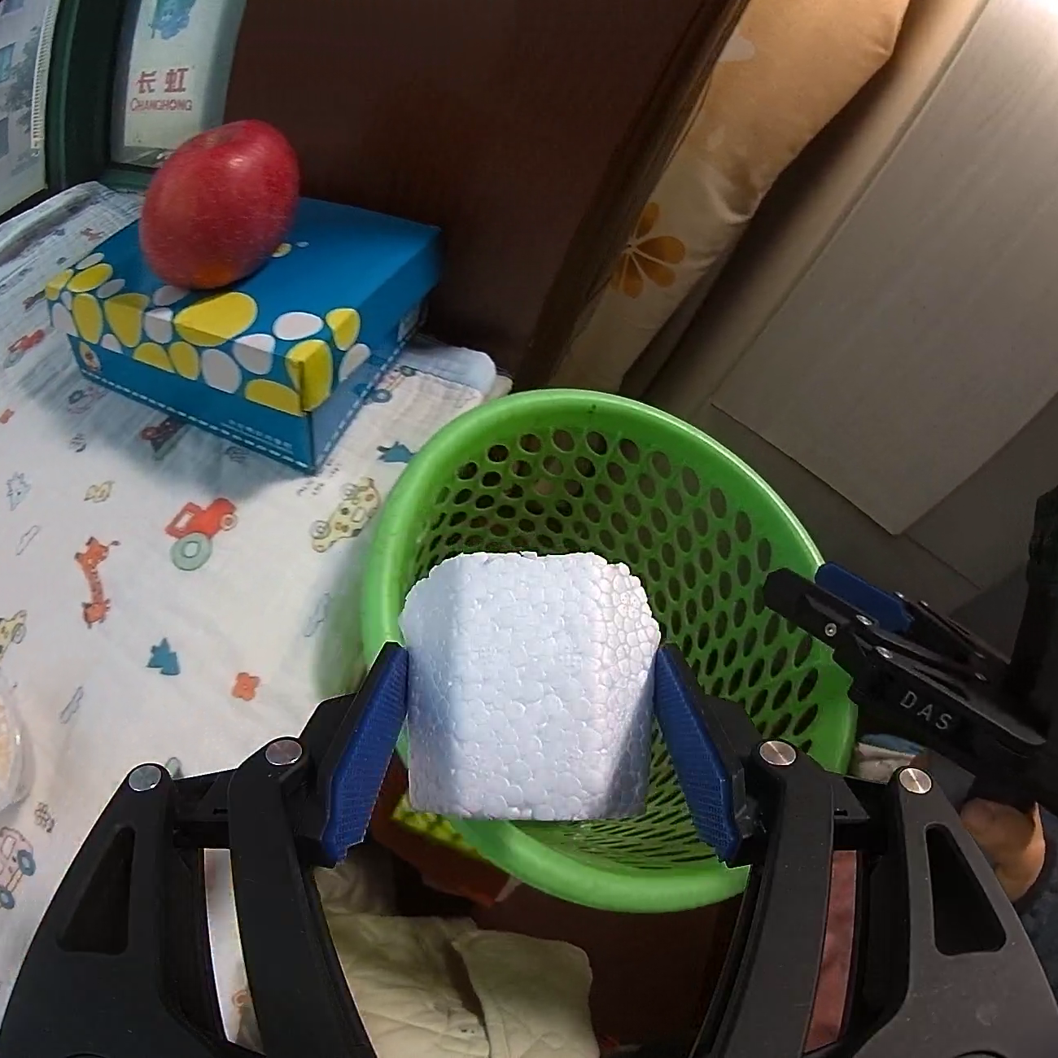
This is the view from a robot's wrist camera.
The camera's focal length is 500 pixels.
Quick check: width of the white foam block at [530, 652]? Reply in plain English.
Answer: 57 mm wide.
